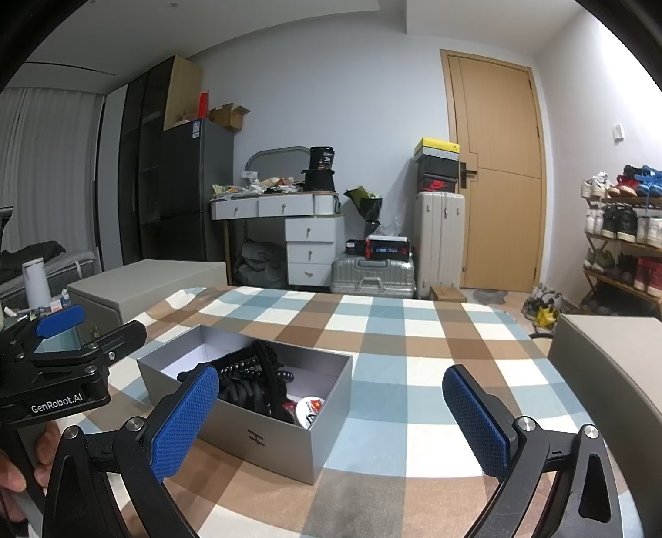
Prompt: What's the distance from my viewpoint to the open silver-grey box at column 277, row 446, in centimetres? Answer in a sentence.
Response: The z-distance from the camera to the open silver-grey box at column 277, row 446 is 14.7 cm.

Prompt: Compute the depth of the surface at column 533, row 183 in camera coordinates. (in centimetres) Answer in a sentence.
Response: In this image, the depth of the surface at column 533, row 183 is roughly 170.9 cm.

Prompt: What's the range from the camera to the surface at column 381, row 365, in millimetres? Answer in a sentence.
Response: Along the camera's viewing axis, the surface at column 381, row 365 is 311 mm out.

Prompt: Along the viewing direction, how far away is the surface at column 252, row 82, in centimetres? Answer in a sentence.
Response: In camera coordinates, the surface at column 252, row 82 has a depth of 202.4 cm.

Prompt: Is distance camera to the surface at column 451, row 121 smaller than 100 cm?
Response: Nope.

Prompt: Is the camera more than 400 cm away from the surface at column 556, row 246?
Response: Nope.

